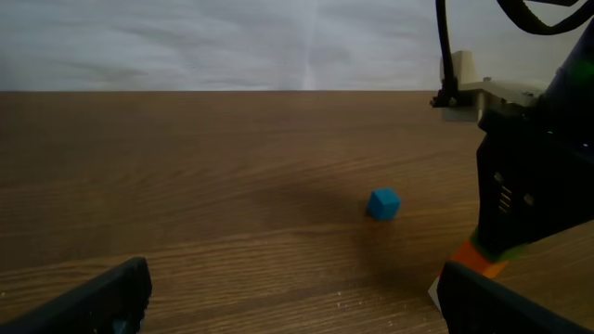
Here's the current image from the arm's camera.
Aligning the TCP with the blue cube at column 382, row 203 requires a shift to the right.
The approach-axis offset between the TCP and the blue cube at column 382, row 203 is 9.2 inches.
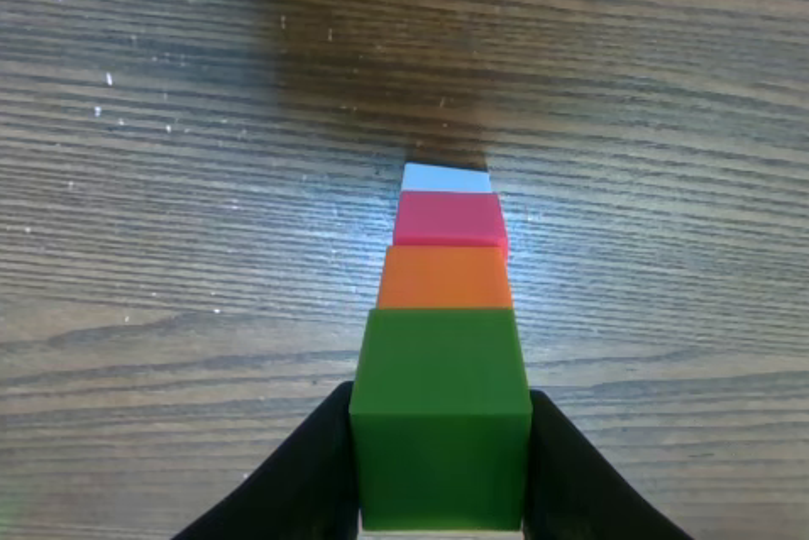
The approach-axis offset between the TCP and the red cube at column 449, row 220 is 1.5 inches.
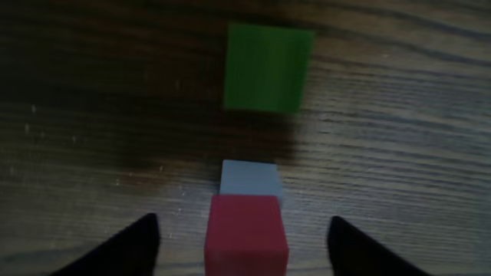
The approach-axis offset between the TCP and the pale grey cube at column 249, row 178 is 0.8 inches.
